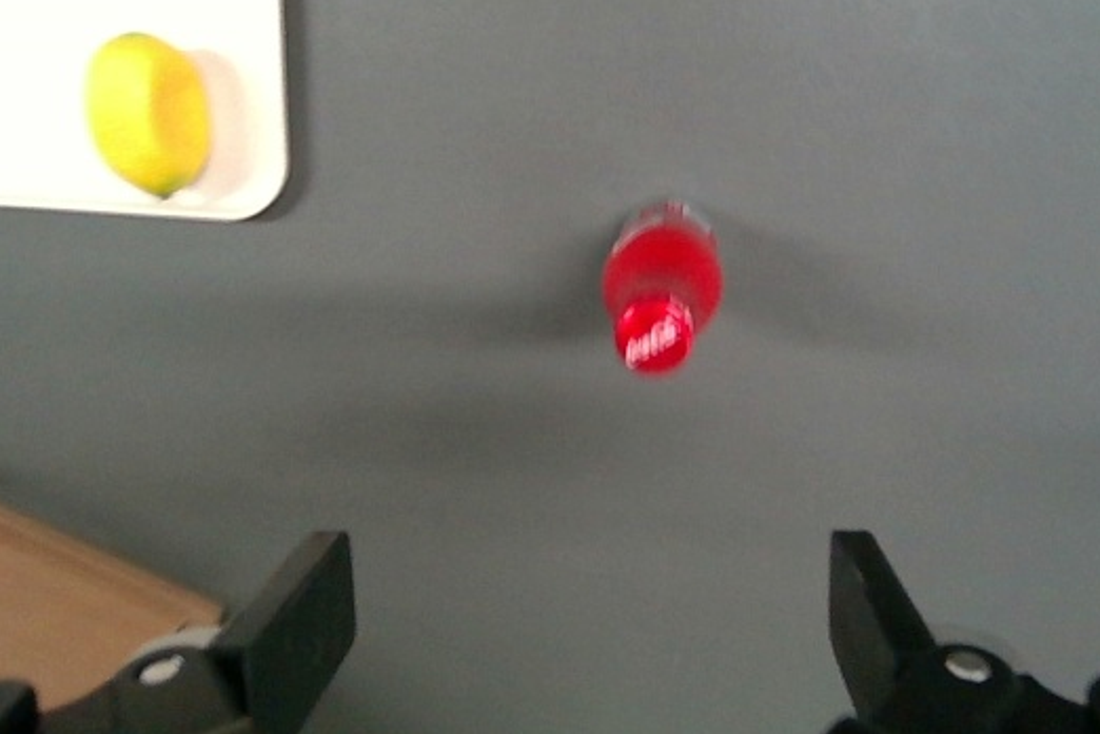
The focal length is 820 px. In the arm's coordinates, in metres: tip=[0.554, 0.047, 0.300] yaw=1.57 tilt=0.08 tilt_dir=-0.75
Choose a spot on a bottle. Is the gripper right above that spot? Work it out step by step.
Bottle: pixel (662, 266)
Spot straight below the gripper: (626, 359)
Offset right in the picture ≈ 0.011 m
Offset up in the picture ≈ 0.020 m
Picture right, in the arm's axes = (cos(yaw), sin(yaw)) = (cos(1.57), sin(1.57)) = (0.001, 1.000)
Picture up, in the arm's axes = (-sin(yaw), cos(yaw)) = (-1.000, 0.001)
Move = offset right × picture right + offset up × picture up = 0.011 × (0.001, 1.000) + 0.020 × (-1.000, 0.001) = (-0.020, 0.011) m
New position = tip + move = (0.554, 0.047) + (-0.020, 0.011) = (0.534, 0.058) m
Distance to move = √((-0.020)² + 0.011²) = 0.023 m
Lined up (within 0.02 m)? 0.023 ≥ 0.02, so no
